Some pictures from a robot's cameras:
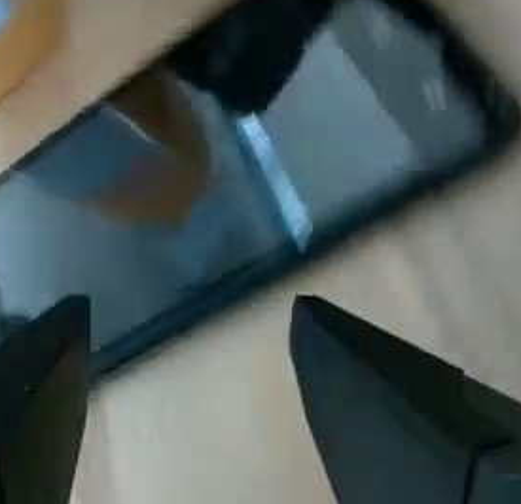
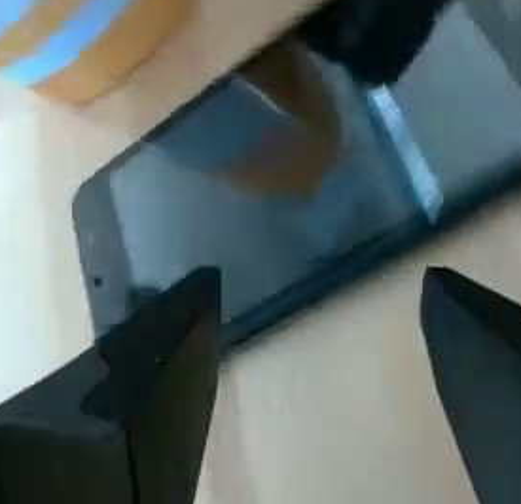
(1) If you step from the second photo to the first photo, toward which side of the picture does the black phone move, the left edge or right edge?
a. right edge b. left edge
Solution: b
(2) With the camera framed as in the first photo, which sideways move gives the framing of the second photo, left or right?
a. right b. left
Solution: b
